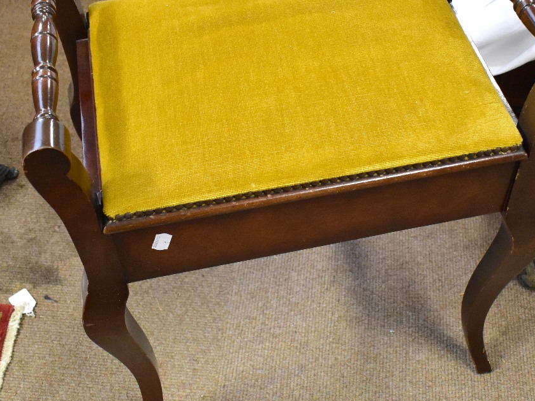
### What's the z-distance of the cabriole leg @ (125, 350) from the camera in m? Digits only.
1.3

### depth of the point at (187, 259)
(in m) Digits only.
1.2

### how about the point at (233, 364), is it farther than 1 m from the camera
Reply YES or NO.
YES

### How far is it from the nailhead trim @ (317, 182) over to the cabriole leg @ (125, 350) in m? Digits only.
0.3

### Depth estimate for the nailhead trim, please. (in m) Digits only.
1.2

### does the upholstered seat cushion sit further than 0.5 m away from the lens
Reply YES or NO.
YES

### The point at (110, 108) is less than 0.9 m from camera, true? Reply YES or NO.
NO

### how far is it the upholstered seat cushion @ (284, 84) to the point at (233, 364)
(in m) Digits only.
0.5

